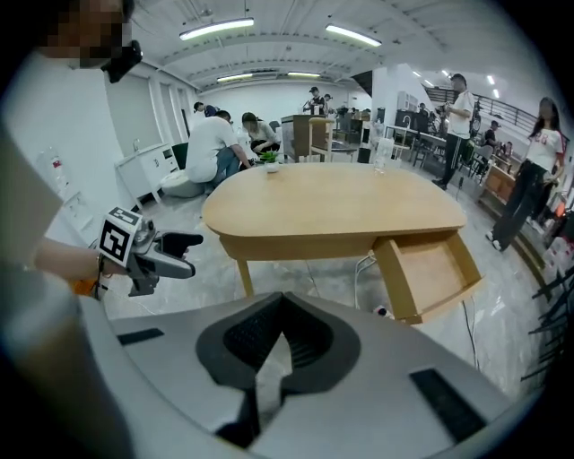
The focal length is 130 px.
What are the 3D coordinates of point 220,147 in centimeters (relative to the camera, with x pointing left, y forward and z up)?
(63.9, 115.1, 76.8)

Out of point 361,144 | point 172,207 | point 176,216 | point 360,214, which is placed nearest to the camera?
point 360,214

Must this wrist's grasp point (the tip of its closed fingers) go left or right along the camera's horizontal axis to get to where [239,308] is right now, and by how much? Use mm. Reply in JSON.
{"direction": "left", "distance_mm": 24}

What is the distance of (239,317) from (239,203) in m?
0.34

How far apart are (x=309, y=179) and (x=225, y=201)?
295 millimetres

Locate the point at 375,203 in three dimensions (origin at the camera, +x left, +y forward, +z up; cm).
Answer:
(-24.9, 33.1, 6.2)

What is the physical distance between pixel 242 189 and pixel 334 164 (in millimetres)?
457

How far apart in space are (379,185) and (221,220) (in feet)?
1.72

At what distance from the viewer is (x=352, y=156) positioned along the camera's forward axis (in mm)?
1197

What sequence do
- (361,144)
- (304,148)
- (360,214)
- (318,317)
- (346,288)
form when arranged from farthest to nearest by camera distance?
(361,144) > (304,148) > (346,288) > (360,214) > (318,317)

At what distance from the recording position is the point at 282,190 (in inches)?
16.23

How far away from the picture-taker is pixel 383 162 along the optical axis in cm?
49.2

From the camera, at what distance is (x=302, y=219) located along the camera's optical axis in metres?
0.30

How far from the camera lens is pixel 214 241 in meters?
0.90

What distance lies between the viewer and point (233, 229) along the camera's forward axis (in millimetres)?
287

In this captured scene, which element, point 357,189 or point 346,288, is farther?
point 346,288

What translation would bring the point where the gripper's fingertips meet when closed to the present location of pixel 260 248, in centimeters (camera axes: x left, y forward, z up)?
(5.5, 22.9, -0.6)

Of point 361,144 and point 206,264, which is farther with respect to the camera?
point 361,144

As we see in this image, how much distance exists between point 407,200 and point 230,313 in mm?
517

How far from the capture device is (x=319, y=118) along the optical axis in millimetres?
975

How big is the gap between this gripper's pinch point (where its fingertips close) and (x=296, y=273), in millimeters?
613

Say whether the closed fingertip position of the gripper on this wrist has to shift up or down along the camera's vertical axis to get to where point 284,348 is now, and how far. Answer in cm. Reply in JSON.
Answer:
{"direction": "down", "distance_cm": 42.8}

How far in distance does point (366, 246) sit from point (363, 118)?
218.34 inches

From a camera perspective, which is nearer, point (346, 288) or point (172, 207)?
point (346, 288)

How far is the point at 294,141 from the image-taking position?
65.60 inches

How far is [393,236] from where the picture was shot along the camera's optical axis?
36.4 centimetres

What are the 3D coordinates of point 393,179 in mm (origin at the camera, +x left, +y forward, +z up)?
(-453, 463, 192)
